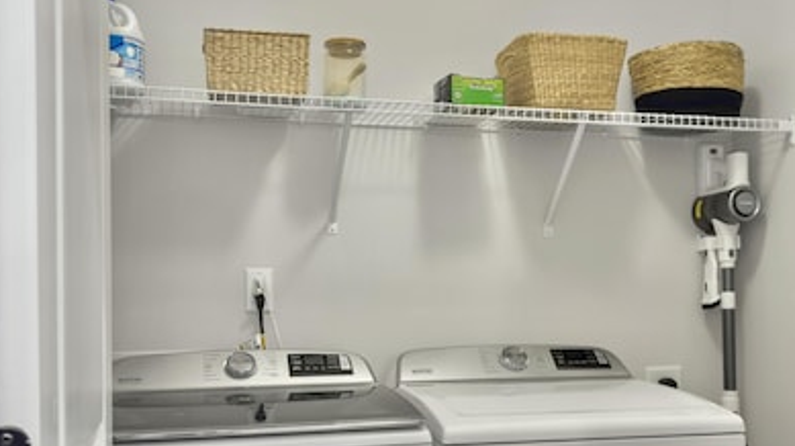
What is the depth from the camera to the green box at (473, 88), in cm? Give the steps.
Edges: (433, 88), (504, 94)
Actual size across the view ≈ 18.1 cm
Size in the image = √((504 - 433)² + (94 - 88)²) = 71 px
Focal length ≈ 870 px
Distance = focal length × actual size / size in the image = 870 × 18.1 / 71 = 221.8 cm
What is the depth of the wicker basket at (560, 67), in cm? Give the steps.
Edges: (494, 61), (623, 67)
Actual size across the view ≈ 32.9 cm
Size in the image = √((623 - 494)² + (67 - 61)²) = 129 px
Distance = focal length × actual size / size in the image = 870 × 32.9 / 129 = 221.9 cm
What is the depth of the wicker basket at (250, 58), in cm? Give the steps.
Edges: (204, 61), (309, 64)
Actual size across the view ≈ 24.7 cm
Size in the image = √((309 - 204)² + (64 - 61)²) = 105 px
Distance = focal length × actual size / size in the image = 870 × 24.7 / 105 = 204.7 cm
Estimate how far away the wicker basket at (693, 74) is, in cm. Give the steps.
Edges: (628, 75), (745, 80)
Actual size across the view ≈ 31.5 cm
Size in the image = √((745 - 628)² + (80 - 75)²) = 117 px
Distance = focal length × actual size / size in the image = 870 × 31.5 / 117 = 234.2 cm
